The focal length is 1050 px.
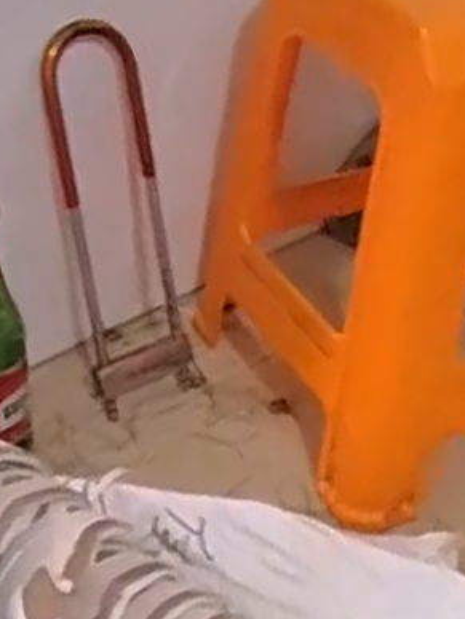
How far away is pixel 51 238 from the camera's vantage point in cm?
110.3

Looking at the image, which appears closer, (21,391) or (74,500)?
(74,500)

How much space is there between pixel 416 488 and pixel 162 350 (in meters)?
0.29

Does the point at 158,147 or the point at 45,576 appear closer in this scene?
the point at 45,576

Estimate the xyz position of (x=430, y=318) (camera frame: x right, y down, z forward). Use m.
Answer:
(0.172, 0.008, 0.908)

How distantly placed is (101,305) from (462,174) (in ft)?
1.57

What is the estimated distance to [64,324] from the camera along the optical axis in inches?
46.00

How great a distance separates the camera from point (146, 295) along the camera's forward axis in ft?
3.89

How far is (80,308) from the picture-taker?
1.16 meters

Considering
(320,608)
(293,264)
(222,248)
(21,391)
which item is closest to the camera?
(320,608)

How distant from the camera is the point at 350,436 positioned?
3.146 ft

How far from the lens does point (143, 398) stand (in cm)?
105.5

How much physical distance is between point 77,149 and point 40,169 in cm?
4.3

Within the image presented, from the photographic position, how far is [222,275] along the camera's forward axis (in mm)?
1217

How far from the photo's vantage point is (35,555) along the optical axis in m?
0.63

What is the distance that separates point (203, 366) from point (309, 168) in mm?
250

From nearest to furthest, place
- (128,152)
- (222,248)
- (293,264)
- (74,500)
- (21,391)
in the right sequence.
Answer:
(74,500)
(21,391)
(128,152)
(222,248)
(293,264)

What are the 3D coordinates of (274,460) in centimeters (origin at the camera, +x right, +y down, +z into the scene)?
(4.1, 14.7, 103.1)

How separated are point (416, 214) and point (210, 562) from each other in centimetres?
32.1

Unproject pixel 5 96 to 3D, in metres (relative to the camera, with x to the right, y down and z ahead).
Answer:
(-0.219, -0.207, 1.022)

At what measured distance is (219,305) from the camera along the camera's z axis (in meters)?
1.23

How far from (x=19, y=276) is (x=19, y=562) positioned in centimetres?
54.0

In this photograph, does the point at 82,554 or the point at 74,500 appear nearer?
the point at 82,554
